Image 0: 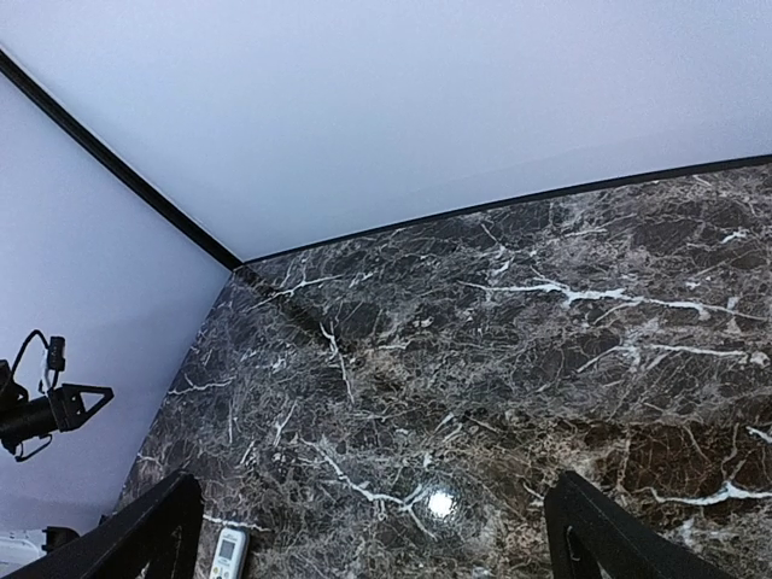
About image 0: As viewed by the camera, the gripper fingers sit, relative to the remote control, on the right.
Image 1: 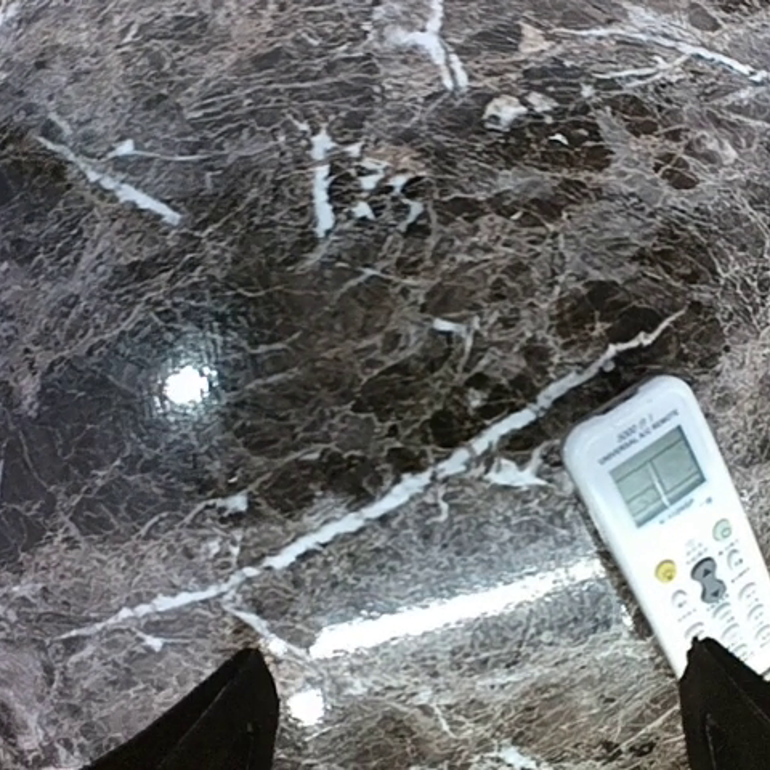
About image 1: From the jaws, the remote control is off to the right as seen in the photo.
